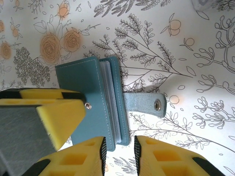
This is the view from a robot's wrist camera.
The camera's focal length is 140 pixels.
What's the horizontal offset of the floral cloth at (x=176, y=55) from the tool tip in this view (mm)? 53 millimetres right or so.
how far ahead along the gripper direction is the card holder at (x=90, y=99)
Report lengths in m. About 0.068 metres, forward only.
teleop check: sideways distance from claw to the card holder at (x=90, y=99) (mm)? It's 32 millimetres left.
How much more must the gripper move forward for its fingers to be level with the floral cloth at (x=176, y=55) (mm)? Still 63 millimetres.
